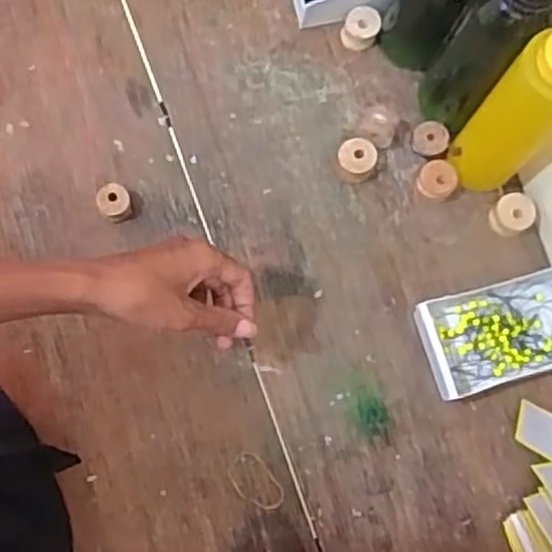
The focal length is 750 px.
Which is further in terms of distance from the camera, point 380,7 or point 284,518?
point 380,7

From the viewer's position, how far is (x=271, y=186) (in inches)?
27.10

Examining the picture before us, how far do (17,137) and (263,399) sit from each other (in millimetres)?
329

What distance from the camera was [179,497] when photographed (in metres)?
0.61

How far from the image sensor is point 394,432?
0.65 meters

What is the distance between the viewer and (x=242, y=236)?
67.3cm

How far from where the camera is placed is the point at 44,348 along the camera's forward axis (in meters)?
0.63

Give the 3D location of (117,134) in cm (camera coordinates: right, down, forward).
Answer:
(-14.8, -12.9, 69.3)

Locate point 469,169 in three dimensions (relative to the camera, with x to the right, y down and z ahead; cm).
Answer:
(16.6, -9.2, 69.7)

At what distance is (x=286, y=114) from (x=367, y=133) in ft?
0.25

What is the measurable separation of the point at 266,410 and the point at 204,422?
0.177ft

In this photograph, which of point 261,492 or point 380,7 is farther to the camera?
point 380,7

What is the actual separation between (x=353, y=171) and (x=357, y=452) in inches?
9.60

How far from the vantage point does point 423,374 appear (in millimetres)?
658

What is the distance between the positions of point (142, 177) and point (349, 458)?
0.31m

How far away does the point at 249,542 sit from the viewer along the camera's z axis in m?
0.61

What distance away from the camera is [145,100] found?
700mm

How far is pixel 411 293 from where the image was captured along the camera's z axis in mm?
680

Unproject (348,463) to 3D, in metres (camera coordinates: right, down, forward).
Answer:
(0.059, 0.158, 0.637)

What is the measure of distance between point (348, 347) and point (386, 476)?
11.2 cm
